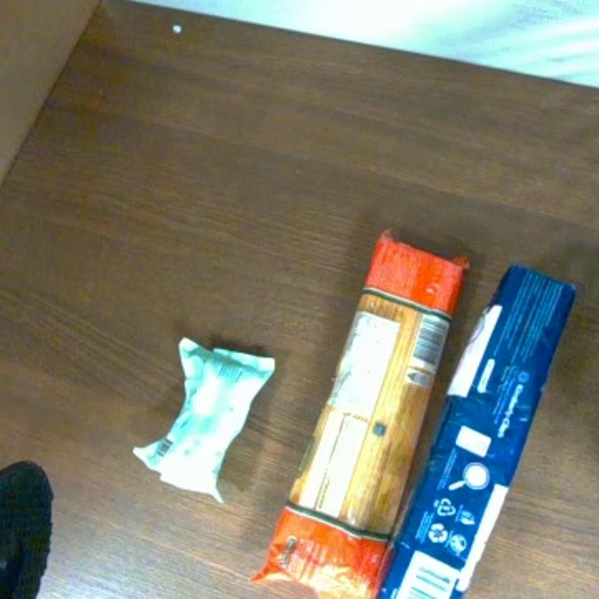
Image-space vertical direction needed to move the orange pasta pack onto the blue box at (503, 368): up or down? Return JSON.
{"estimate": "up"}
Is the orange pasta pack on the right-hand or left-hand side of the blue box at (503, 368) in this picture? Return JSON.
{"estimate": "left"}
Is the straight-line distance between the gripper's fingertips and the pale green packet at most 80 cm? Return JSON.
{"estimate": true}
